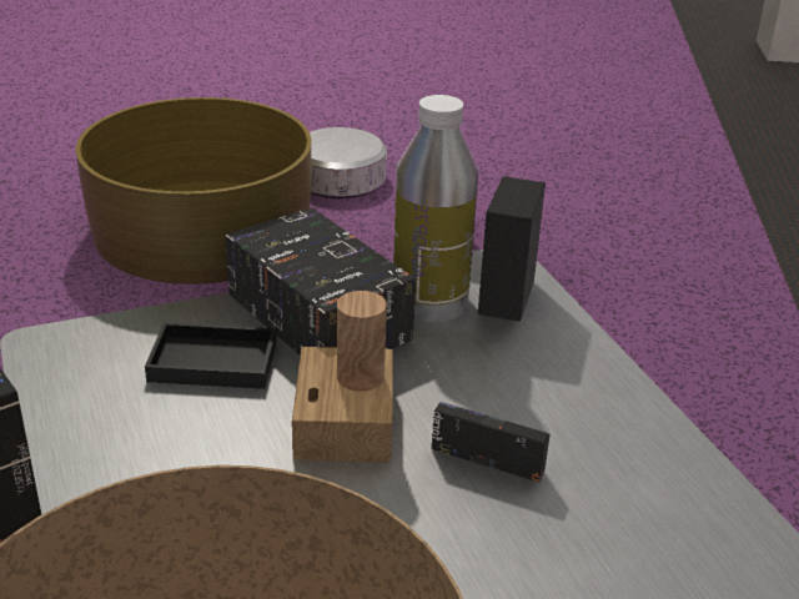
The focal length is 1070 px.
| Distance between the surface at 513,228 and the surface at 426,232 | 6.2 centimetres |
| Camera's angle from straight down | 58 deg |
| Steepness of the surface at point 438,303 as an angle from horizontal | 89 deg |
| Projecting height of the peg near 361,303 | 5.5 centimetres |
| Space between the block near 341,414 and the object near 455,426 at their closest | 2.5 centimetres |
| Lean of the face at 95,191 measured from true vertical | 1 deg |
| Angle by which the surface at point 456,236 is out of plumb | 0 deg |
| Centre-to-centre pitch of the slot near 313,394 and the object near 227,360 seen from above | 10.4 centimetres |
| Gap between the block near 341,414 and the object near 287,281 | 0.7 centimetres |
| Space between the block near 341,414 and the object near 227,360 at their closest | 2.4 centimetres |
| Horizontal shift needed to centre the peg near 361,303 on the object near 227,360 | 11.6 centimetres |
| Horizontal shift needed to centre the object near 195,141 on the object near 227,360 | 19.2 centimetres |
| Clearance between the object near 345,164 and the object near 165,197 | 1.7 centimetres |
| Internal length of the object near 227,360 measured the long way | 7.4 centimetres |
